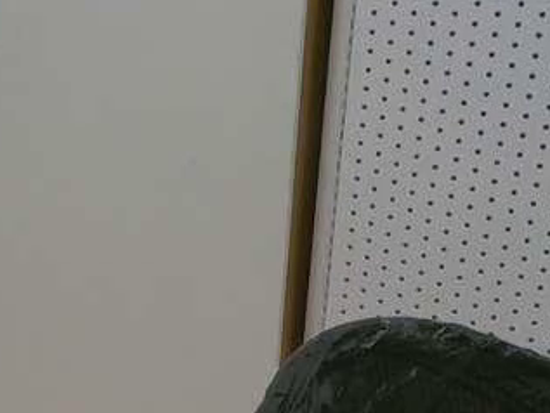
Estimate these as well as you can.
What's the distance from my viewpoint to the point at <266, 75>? Around 62.6 cm.
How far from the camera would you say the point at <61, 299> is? Around 70.9 cm.
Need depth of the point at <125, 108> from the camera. Around 66.5 cm.
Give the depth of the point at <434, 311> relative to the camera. Around 62.4 cm.
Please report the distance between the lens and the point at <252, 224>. Around 64.3 cm.
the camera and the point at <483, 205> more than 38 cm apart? Yes.
